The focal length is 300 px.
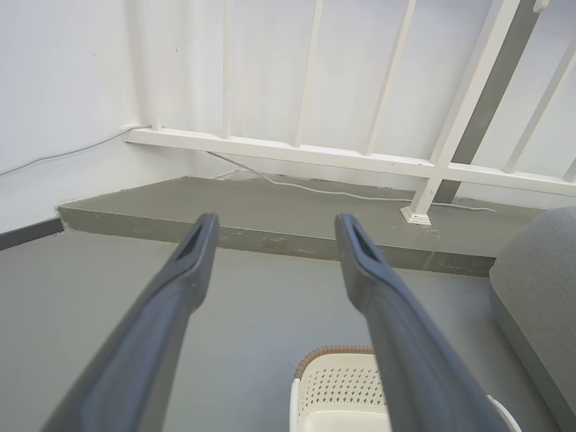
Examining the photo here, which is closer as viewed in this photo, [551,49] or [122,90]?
[122,90]

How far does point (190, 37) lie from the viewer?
732mm

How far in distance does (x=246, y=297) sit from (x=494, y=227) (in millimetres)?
800

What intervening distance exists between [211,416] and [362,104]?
922mm

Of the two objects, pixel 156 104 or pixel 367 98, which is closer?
pixel 156 104

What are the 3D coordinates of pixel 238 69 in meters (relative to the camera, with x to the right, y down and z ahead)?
(-0.154, -0.459, 0.885)

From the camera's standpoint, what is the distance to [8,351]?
486 millimetres

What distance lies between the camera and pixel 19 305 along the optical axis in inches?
22.15

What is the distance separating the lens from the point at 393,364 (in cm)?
6.7

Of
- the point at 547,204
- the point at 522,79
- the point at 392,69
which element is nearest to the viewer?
the point at 392,69

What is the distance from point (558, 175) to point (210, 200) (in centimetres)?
121.9

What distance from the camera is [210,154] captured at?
920 mm

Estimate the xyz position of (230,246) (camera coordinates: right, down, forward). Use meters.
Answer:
(-0.156, 0.083, 0.789)

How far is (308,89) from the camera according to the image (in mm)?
698

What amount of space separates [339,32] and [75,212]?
2.939 ft

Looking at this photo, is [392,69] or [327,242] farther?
[327,242]

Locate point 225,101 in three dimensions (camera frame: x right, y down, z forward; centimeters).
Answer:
(-15.4, -28.5, 70.3)

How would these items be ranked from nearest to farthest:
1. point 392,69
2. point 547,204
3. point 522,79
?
point 392,69, point 522,79, point 547,204

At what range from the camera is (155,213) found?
0.764 m

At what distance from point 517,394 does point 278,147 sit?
73.4 cm

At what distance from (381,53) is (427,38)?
13.3 cm

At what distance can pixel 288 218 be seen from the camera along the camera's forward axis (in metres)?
0.828

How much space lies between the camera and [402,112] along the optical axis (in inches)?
38.24
